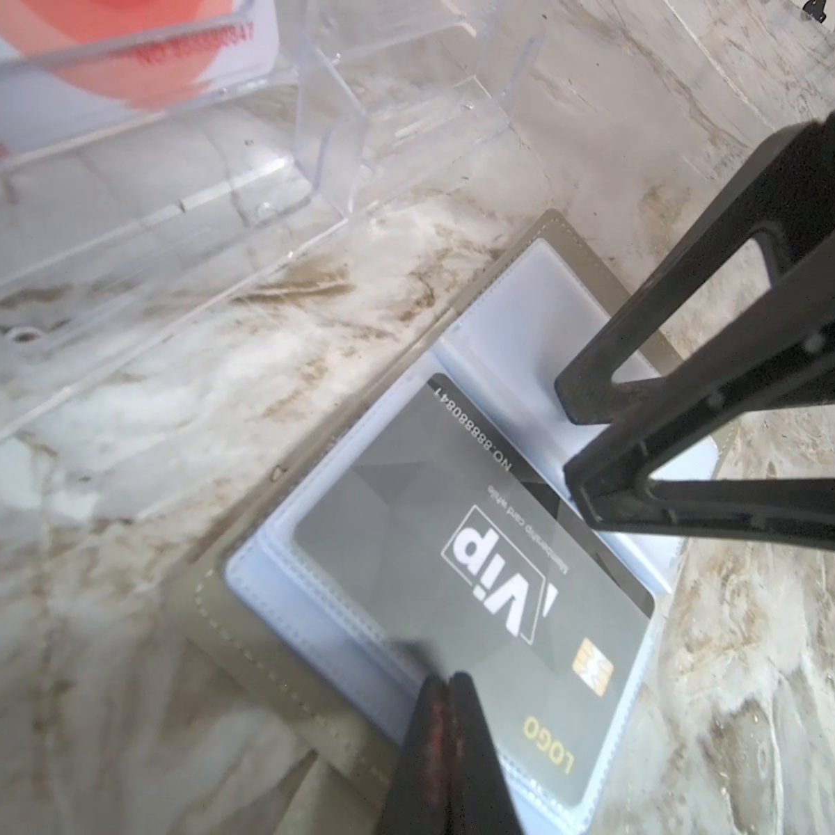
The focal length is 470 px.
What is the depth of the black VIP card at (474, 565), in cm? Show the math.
Real span ≈ 8.8 cm
Opposite edges: (363, 453), (617, 708)
Span in pixels = sqrt((617 - 363)^2 + (708 - 453)^2) = 360 px
Depth = focal length * real span / span in pixels = 470 * 8.8 / 360 = 11.5 cm
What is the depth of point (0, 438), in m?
0.083
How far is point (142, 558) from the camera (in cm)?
8.8
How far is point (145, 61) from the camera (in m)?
0.083
